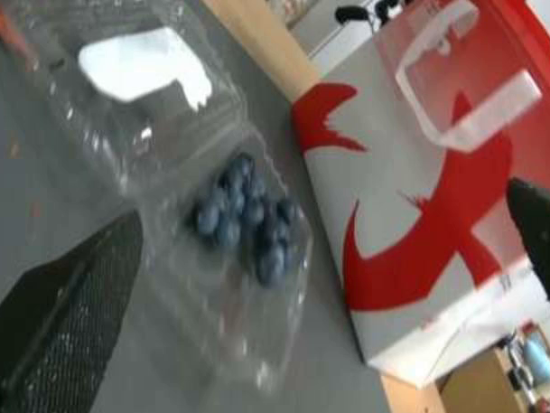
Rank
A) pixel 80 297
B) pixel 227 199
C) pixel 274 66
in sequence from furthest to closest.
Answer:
pixel 274 66, pixel 227 199, pixel 80 297

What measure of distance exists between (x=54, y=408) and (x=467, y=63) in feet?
1.538

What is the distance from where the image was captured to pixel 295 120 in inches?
23.96

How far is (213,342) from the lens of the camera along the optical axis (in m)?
0.281

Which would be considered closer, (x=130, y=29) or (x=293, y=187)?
(x=130, y=29)

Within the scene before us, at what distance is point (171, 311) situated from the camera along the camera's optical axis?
25.9 cm

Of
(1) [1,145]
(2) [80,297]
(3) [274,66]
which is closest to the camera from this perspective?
(2) [80,297]

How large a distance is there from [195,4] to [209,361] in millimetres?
327

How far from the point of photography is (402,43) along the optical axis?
52.8 cm

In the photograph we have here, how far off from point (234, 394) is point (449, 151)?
0.302 metres

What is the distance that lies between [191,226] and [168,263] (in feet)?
0.129

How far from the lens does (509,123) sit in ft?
1.391

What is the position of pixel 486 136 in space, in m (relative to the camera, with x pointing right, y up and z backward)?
(0.196, 0.048, -0.400)

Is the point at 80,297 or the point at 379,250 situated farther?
the point at 379,250

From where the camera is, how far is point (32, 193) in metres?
0.211

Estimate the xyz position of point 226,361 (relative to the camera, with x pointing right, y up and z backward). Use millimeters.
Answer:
(-31, -73, -285)

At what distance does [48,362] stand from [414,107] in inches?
16.40

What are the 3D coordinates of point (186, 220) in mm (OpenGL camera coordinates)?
(-61, -7, -305)

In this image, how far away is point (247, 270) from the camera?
348 millimetres

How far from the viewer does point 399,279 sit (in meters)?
0.466

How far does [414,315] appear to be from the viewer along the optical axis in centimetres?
45.1

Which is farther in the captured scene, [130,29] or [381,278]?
[381,278]
